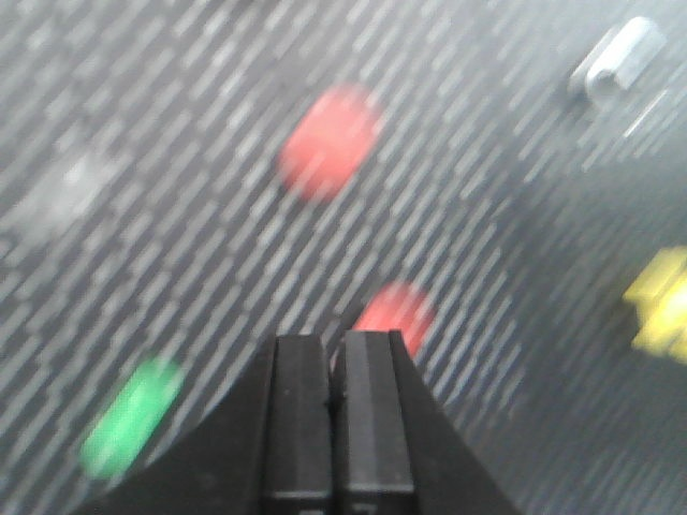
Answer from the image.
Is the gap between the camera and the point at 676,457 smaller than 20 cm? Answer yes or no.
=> no
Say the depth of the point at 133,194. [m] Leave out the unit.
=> 0.263
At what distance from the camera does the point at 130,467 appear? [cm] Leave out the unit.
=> 26.9
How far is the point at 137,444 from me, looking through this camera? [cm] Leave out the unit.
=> 26.9
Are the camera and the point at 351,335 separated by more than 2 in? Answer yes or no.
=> yes
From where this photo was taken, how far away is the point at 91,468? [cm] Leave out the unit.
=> 26.4
